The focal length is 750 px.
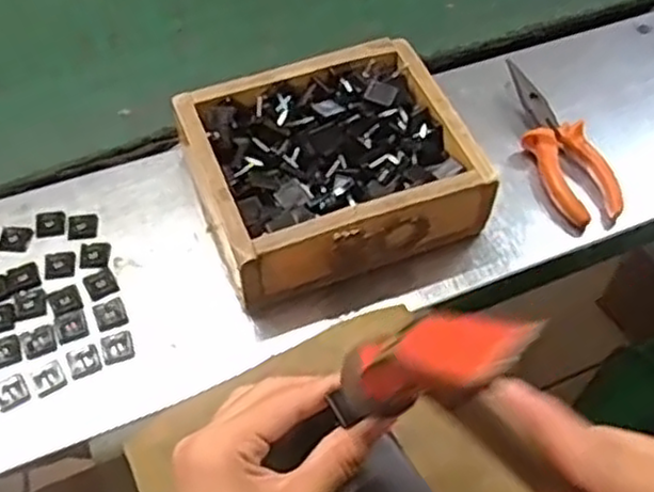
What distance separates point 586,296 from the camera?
1484 millimetres

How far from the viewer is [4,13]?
2.339ft

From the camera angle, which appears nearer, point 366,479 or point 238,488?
point 238,488

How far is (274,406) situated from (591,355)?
4.276 ft

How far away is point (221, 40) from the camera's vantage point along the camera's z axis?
27.46 inches

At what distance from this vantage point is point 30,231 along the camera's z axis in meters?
0.53

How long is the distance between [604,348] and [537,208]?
3.501ft

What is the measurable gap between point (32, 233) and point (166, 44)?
0.24 metres

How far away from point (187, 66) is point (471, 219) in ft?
1.02

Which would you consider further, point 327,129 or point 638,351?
point 638,351

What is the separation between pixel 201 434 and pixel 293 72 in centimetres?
28.9

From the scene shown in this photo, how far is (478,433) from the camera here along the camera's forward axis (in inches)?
10.90

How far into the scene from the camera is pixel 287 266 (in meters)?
0.47

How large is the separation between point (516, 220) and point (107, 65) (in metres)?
0.37

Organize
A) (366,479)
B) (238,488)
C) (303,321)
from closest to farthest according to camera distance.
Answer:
(238,488)
(366,479)
(303,321)

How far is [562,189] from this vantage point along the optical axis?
547 millimetres

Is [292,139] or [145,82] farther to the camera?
[145,82]

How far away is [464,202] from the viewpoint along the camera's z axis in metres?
0.49

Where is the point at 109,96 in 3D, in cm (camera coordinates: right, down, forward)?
(-18.3, -12.6, 63.5)

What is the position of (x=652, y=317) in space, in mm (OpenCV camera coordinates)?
(578, 127, 1330)

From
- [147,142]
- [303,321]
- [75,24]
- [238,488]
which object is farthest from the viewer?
[75,24]

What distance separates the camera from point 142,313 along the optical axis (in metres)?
0.50

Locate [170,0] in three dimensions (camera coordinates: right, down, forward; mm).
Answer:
(-151, -237, 721)
